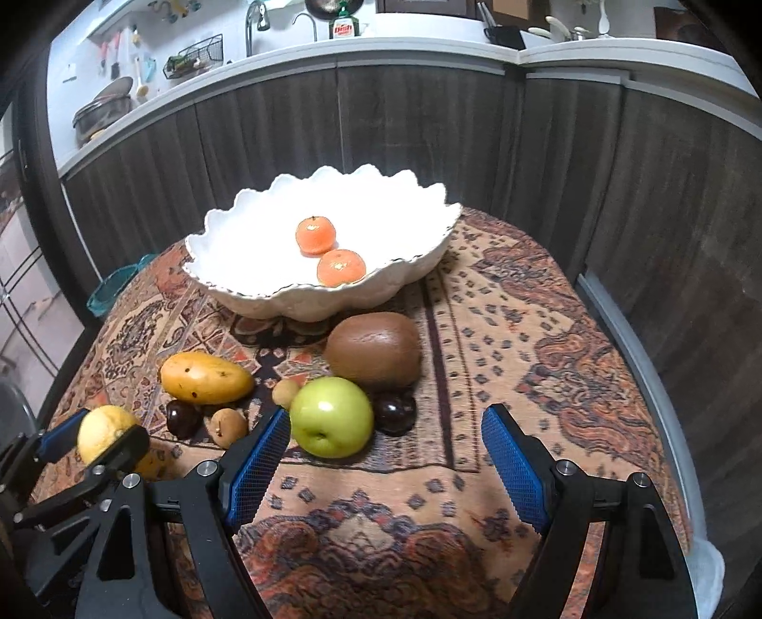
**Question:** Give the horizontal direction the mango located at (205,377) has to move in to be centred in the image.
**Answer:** Right.

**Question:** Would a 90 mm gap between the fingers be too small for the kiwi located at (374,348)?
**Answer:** Nope.

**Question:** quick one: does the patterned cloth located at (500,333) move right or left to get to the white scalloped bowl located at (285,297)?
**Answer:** Left.

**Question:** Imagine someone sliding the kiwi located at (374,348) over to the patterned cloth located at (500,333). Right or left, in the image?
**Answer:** Right.

